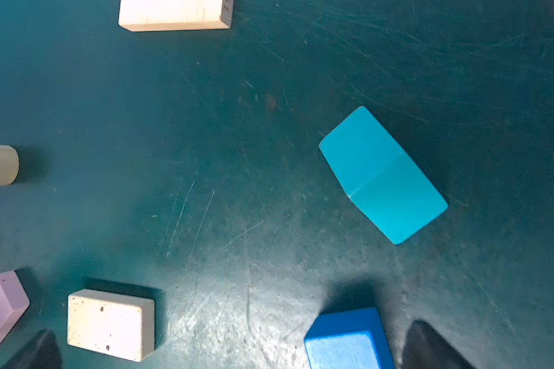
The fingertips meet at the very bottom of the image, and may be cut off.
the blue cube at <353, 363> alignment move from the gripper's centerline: 6cm right, 7cm down
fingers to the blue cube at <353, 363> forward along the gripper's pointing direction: 4cm
